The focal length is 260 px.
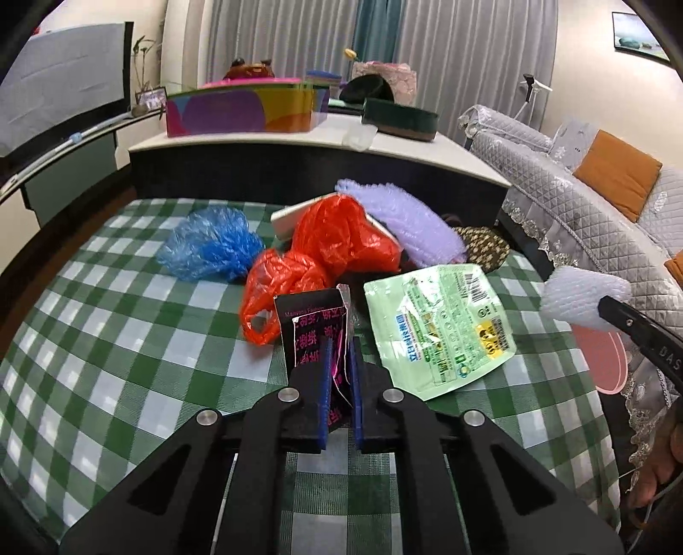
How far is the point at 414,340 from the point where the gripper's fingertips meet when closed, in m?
0.077

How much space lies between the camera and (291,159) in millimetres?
302

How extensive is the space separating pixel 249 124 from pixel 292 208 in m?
0.180

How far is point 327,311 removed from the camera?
0.126 metres

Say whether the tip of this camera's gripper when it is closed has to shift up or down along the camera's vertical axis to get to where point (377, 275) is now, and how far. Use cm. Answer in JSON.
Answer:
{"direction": "up", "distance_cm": 3.7}

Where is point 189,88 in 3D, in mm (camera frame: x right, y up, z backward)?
(-1051, 1312, -1223)

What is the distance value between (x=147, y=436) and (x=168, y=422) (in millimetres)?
22

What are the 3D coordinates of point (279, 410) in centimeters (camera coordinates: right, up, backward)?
(-1.9, -3.9, -7.0)

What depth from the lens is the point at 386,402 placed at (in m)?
0.075

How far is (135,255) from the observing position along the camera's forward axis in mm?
246

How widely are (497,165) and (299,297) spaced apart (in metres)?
1.390

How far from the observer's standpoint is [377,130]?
0.396 metres

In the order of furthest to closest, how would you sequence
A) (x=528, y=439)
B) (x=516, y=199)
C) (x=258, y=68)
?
(x=516, y=199) > (x=258, y=68) > (x=528, y=439)

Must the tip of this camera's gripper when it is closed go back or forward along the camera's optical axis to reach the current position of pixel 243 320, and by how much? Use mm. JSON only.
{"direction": "forward", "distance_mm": 40}

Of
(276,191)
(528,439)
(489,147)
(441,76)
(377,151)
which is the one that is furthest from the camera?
(441,76)

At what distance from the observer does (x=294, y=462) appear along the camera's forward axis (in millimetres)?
130

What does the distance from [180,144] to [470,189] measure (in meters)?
0.408

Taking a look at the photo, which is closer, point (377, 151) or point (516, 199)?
point (377, 151)

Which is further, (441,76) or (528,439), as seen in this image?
(441,76)

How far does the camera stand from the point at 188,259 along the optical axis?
0.740 feet

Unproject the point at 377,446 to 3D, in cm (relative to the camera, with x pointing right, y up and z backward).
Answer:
(1.0, -4.9, -6.5)

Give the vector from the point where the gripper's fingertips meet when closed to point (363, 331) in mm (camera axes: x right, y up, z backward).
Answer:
(19, -9, -84)

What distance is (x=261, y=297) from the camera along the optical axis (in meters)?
0.176

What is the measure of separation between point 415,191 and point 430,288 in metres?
0.173

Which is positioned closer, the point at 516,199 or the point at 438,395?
the point at 438,395

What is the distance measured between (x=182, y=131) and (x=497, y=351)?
49.1cm

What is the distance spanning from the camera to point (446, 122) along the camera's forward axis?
1756 mm
